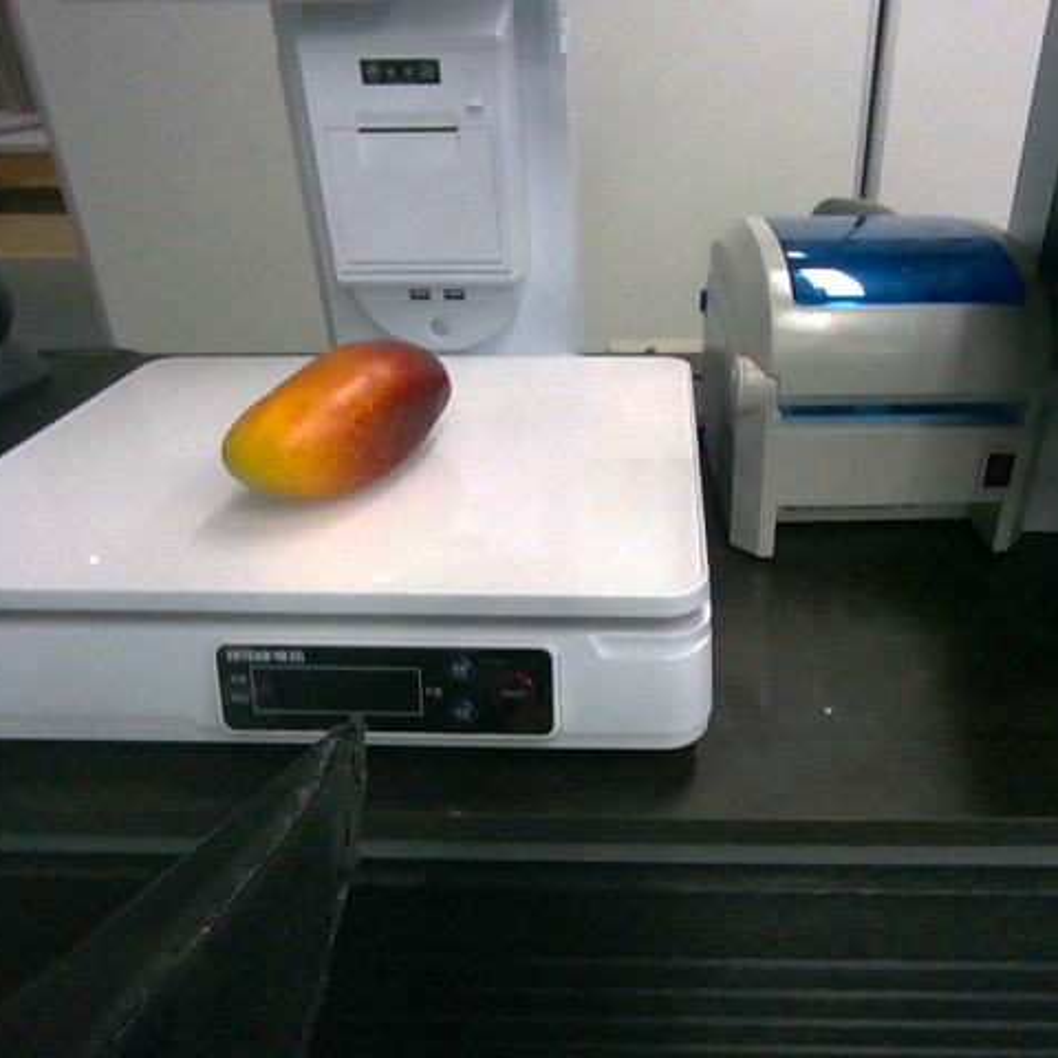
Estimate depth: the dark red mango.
37.7 cm from the camera.
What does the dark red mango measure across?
My estimate is 5.8 cm.
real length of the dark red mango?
Best guess, 10.6 cm.
